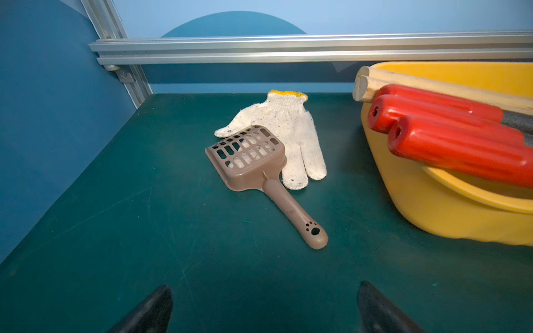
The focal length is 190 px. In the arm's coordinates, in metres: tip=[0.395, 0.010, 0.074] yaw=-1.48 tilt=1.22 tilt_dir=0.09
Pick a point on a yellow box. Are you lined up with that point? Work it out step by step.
Yellow box: at (456, 205)
Going straight down, the gripper lands at: (264, 314)
Offset right in the image ≈ 0.138 m
Offset up in the image ≈ 0.050 m
Image right, in the arm's axes = (cos(yaw), sin(yaw)) = (cos(-1.48), sin(-1.48)) = (0.091, -0.996)
Image up, in the arm's axes = (-sin(yaw), cos(yaw)) = (0.996, 0.091)
Move = offset right × image right + offset up × image up = 0.138 × (0.091, -0.996) + 0.050 × (0.996, 0.091) = (0.062, -0.133) m
New position = tip + move = (0.395, 0.010) + (0.062, -0.133) = (0.457, -0.123) m
Distance to move = √(0.062² + (-0.133)²) = 0.147 m
Lined up (within 0.02 m)? 0.147 ≥ 0.02, so no
